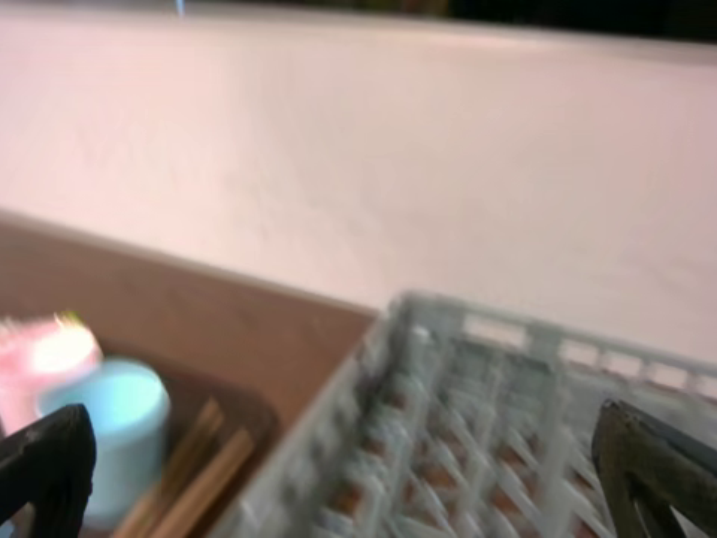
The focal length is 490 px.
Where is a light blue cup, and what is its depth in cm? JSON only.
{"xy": [121, 393], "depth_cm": 34.6}
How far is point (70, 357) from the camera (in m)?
0.382
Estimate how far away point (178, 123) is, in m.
0.695
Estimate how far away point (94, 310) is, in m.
0.608
